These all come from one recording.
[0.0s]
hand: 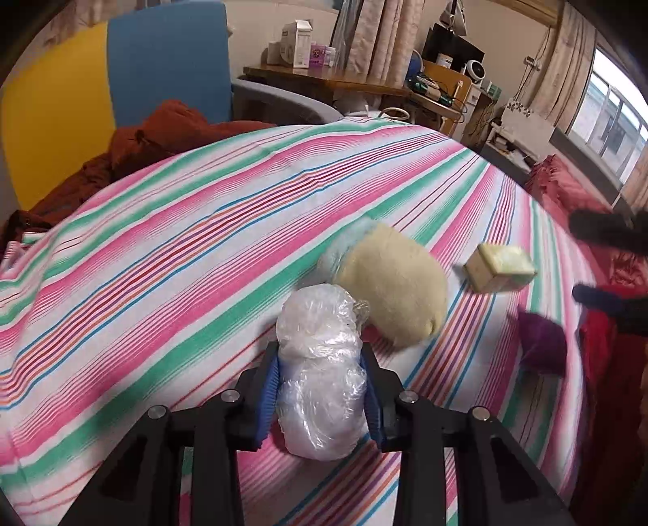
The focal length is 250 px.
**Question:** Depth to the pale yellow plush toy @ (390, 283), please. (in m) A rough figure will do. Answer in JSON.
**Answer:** {"estimate_m": 0.13}

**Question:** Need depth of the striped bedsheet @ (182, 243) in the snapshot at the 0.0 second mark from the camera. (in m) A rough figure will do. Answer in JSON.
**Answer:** {"estimate_m": 0.16}

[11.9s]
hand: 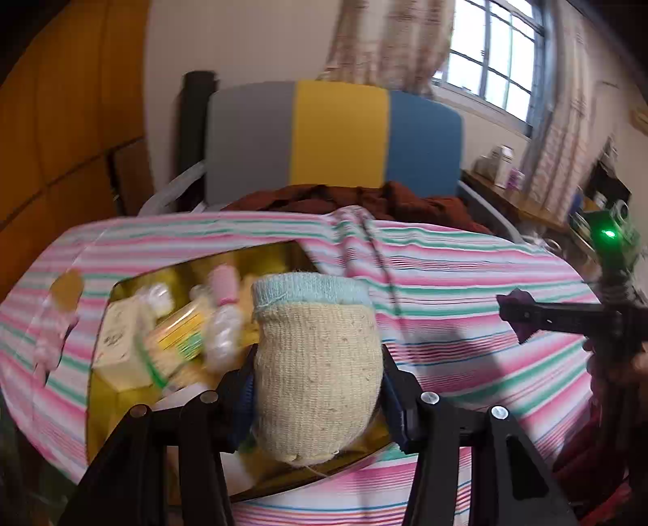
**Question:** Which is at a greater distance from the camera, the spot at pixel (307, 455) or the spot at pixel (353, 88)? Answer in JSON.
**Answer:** {"estimate": "spot at pixel (353, 88)"}

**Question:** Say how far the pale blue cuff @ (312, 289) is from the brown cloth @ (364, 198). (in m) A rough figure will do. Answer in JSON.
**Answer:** {"estimate_m": 0.82}

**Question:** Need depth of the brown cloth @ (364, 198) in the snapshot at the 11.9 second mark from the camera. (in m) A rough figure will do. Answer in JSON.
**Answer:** {"estimate_m": 0.85}

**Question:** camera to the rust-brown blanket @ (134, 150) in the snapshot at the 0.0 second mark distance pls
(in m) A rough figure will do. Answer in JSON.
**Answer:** {"estimate_m": 0.23}

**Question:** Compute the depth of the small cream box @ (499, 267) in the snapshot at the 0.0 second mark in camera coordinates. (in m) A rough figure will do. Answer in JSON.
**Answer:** {"estimate_m": 0.16}

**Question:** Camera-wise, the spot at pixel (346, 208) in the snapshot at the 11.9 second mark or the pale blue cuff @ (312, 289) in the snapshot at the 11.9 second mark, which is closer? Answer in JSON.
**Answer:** {"estimate": "pale blue cuff @ (312, 289) in the snapshot at the 11.9 second mark"}

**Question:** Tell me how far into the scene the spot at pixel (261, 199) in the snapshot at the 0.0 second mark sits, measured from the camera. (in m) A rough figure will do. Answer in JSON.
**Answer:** {"estimate_m": 0.20}

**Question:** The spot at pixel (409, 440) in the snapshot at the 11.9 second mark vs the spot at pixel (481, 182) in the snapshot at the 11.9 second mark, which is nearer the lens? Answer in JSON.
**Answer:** {"estimate": "spot at pixel (409, 440) in the snapshot at the 11.9 second mark"}

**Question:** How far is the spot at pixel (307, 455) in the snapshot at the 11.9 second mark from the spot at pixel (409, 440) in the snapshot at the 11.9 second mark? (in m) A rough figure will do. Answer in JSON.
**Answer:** {"estimate_m": 0.04}

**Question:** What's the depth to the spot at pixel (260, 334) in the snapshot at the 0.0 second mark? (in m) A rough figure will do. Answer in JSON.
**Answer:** {"estimate_m": 0.14}

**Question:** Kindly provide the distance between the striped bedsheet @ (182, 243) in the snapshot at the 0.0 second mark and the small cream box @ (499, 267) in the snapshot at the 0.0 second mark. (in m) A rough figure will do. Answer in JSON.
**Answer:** {"estimate_m": 0.24}

